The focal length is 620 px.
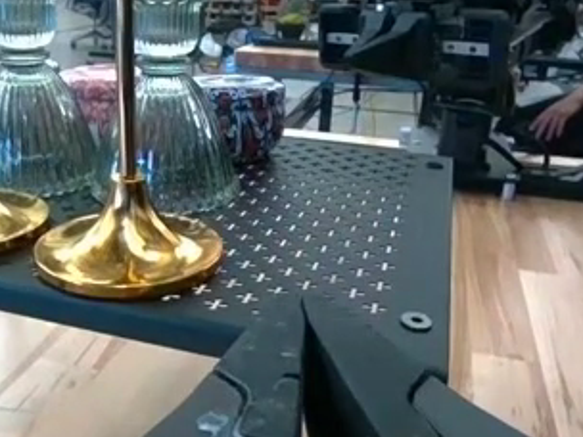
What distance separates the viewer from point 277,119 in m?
0.33

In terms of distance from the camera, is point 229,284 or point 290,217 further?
point 290,217

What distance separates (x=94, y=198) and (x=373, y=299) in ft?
0.47

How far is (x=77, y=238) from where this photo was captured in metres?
0.22

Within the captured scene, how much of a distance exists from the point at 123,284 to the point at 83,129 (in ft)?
0.43

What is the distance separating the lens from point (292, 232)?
9.96 inches

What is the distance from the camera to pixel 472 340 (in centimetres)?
43.8

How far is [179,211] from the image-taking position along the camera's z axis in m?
0.27

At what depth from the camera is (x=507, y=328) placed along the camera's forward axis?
0.46m

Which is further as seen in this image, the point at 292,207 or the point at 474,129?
the point at 474,129

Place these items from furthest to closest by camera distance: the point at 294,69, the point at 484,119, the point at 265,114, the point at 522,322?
1. the point at 294,69
2. the point at 484,119
3. the point at 522,322
4. the point at 265,114

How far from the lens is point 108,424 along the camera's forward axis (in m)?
0.33

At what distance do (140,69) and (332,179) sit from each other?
0.11 meters

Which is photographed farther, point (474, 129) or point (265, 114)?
point (474, 129)

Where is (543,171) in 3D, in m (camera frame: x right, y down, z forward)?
(0.287, -0.053, 0.732)

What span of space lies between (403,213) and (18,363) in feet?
0.85

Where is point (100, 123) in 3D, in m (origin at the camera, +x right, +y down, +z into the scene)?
(-0.099, -0.049, 0.315)

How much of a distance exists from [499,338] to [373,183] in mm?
191

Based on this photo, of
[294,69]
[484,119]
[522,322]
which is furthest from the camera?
[294,69]

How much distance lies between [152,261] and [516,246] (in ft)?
1.53

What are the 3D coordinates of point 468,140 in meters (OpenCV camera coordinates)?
(0.199, -0.088, 0.720)

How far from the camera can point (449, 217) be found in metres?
0.28

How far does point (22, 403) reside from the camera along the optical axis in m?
0.34
